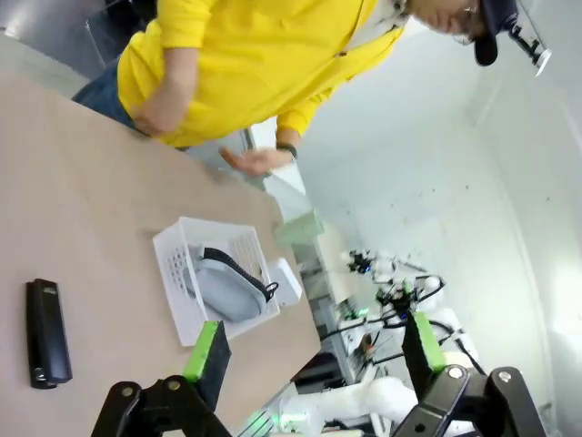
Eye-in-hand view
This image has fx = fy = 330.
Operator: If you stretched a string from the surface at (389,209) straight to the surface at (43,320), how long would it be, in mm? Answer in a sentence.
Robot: distance from the surface at (389,209) to the surface at (43,320) is roughly 2798 millimetres
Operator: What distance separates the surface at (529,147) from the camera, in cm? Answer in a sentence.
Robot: From the viewpoint of this photo, the surface at (529,147) is 206 centimetres away.
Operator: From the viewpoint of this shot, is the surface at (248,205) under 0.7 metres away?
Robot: No.
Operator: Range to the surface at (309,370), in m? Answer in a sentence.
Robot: The z-distance from the camera to the surface at (309,370) is 2.13 metres.
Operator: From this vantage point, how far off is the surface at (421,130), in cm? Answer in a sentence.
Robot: Looking through the camera, the surface at (421,130) is about 295 centimetres away.
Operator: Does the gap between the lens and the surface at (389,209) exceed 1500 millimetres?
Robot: Yes.
